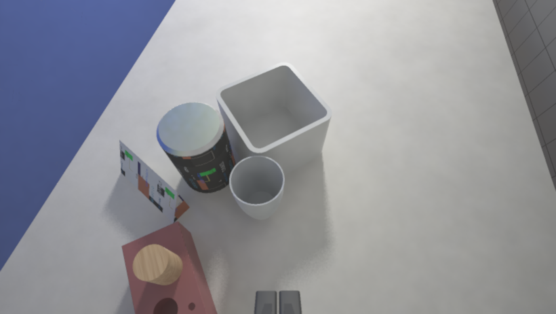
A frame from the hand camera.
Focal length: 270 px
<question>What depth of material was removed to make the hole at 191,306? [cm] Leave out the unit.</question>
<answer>0.4</answer>
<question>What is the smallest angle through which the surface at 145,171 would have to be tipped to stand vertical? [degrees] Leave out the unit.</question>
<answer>28</answer>
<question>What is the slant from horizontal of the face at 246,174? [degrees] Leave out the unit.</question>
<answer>85</answer>
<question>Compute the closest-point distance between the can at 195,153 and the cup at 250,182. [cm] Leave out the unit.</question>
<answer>2.5</answer>
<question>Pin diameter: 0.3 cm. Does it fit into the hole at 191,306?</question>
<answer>Yep</answer>
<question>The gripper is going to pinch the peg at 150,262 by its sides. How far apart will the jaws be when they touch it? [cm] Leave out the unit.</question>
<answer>3.1</answer>
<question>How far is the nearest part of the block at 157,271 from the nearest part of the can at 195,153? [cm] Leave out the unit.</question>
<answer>5.4</answer>
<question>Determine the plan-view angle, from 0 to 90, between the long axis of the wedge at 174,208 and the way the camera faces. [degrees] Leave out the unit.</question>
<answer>50</answer>
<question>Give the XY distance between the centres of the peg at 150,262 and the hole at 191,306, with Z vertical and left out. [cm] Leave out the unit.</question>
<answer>4.6</answer>
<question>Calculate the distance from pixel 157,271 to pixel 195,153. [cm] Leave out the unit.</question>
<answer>11.5</answer>
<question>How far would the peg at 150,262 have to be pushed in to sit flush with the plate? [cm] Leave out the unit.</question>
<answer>4.3</answer>
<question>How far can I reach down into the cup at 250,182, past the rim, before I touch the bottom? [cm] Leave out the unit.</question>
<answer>7.9</answer>
